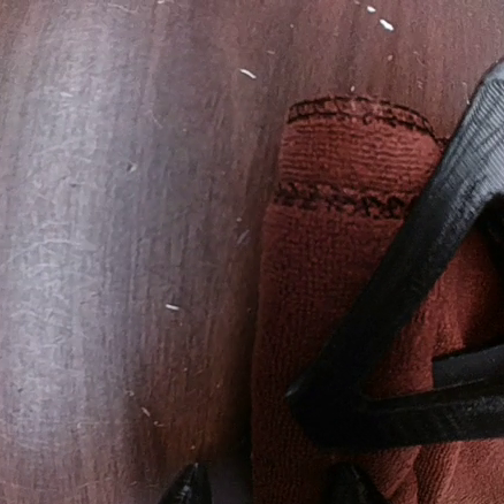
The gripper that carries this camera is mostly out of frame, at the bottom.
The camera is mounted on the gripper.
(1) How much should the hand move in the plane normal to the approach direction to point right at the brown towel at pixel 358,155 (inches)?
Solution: right 0.6 inches; up 3.1 inches
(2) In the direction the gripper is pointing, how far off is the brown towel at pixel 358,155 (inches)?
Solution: 0.3 inches
